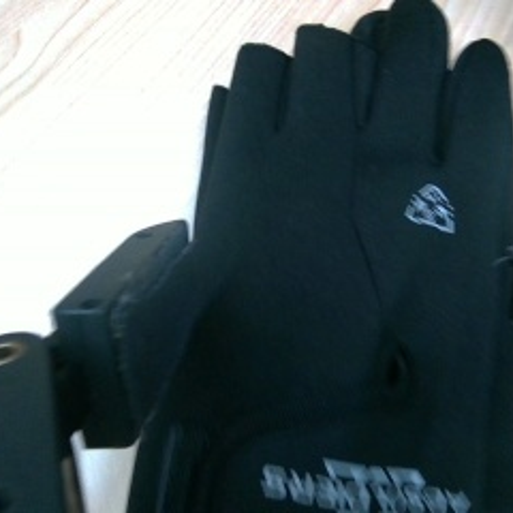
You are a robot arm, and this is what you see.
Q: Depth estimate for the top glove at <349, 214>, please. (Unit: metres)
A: ~0.154 m
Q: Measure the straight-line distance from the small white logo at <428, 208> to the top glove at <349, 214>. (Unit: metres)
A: ~0.028 m
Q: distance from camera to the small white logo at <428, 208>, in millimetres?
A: ~159 mm
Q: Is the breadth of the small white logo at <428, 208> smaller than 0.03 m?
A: yes
